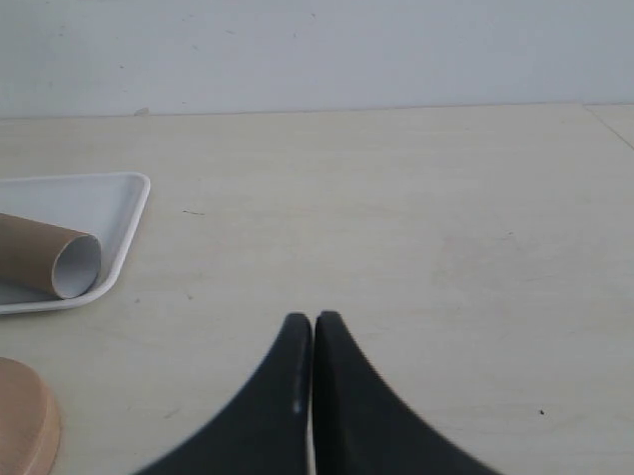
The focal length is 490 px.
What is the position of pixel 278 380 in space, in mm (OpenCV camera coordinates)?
(-7, 24, 86)

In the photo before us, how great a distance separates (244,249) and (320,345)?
33.6cm

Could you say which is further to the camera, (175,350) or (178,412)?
(175,350)

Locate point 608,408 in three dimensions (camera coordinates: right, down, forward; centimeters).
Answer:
(17.2, 10.1, 29.8)

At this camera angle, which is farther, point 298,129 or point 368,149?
point 298,129

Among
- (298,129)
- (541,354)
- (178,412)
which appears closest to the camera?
(178,412)

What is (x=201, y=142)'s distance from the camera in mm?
598

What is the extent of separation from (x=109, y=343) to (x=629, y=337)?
0.36 meters

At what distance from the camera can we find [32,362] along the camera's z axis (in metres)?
0.34

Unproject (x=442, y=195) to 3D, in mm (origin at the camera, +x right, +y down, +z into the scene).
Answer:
(124, -42, 487)

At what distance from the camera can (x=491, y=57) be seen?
2.033 feet

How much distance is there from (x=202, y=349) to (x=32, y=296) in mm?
147

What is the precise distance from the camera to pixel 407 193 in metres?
0.49

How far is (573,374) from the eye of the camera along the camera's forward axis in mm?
318

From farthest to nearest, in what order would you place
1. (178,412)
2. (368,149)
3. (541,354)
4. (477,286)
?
(368,149) → (477,286) → (541,354) → (178,412)

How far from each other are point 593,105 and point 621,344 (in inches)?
17.21

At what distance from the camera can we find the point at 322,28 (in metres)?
0.59

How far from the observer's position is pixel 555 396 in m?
0.31

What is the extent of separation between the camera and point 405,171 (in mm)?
527

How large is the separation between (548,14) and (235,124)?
40.5cm

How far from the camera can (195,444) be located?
6.6 cm

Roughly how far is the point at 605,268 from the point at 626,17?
1.245 feet

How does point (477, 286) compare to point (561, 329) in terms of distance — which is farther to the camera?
point (477, 286)
